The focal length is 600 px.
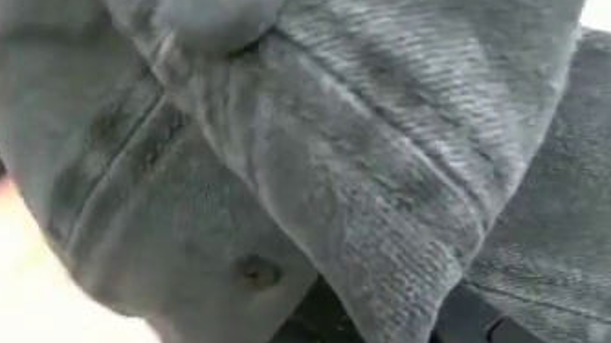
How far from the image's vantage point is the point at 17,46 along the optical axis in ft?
0.346

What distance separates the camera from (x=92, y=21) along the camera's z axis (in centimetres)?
10.1

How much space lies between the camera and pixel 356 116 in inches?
3.13

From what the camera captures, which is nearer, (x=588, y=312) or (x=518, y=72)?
(x=518, y=72)

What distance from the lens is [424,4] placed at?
3.30 inches

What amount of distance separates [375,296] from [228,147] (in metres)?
0.031

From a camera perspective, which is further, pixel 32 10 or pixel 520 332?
pixel 32 10

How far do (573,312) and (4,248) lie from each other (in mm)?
624

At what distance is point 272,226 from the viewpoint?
0.094 meters

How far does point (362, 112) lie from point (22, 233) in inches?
24.34

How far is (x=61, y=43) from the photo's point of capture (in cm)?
10.3

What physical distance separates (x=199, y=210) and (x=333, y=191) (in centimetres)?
2.8

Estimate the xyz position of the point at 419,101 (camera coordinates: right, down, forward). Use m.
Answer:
(0.015, -0.009, 0.080)

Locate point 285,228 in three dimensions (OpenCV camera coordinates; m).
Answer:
(-0.003, 0.008, 0.083)

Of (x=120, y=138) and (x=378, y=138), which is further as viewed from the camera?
(x=120, y=138)

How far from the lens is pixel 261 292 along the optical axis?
99mm

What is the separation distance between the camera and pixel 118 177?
99 mm

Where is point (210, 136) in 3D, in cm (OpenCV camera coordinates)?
(-1.4, -0.5, 9.2)

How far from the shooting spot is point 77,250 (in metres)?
0.102

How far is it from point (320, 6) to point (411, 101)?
0.062 ft

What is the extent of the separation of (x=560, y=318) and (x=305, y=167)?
2.26 inches
